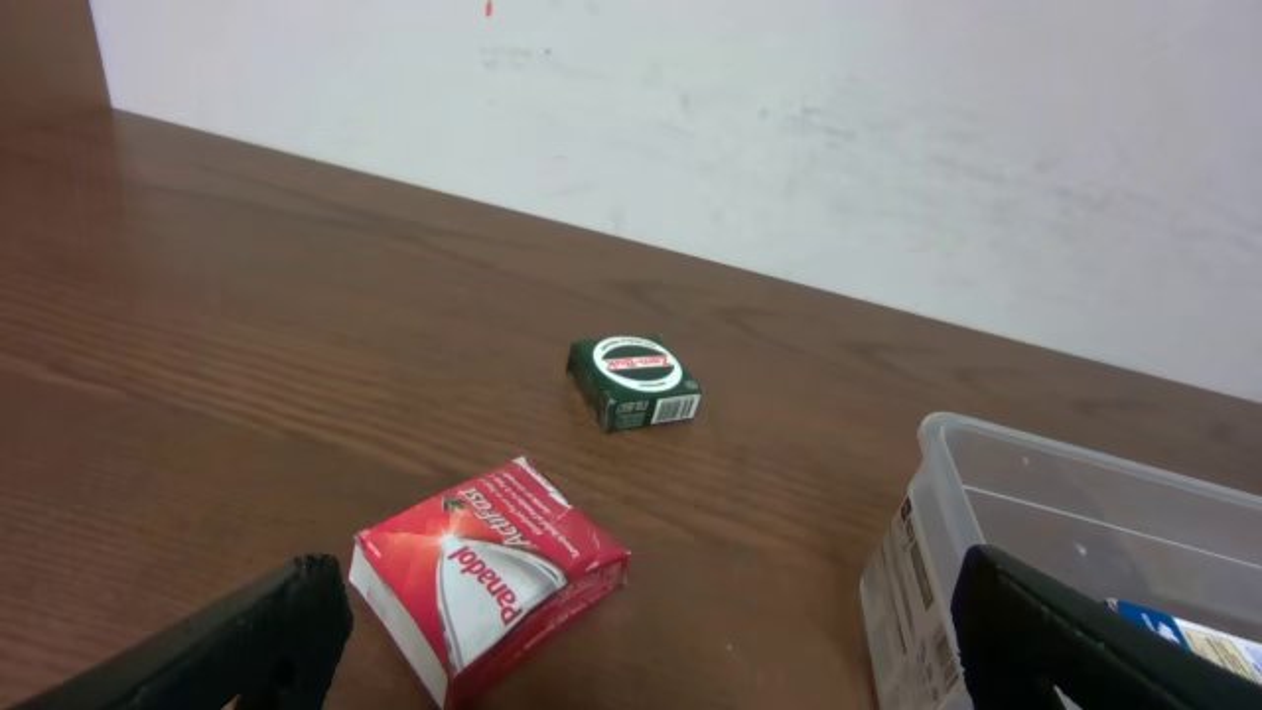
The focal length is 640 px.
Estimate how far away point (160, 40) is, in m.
0.570
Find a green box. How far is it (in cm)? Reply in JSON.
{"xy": [637, 385], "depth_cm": 37.5}
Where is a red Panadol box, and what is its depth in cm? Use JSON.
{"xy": [488, 563], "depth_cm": 24.1}
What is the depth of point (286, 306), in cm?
41.1
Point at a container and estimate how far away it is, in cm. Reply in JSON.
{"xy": [1140, 533], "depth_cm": 29.5}
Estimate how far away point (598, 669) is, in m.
0.255
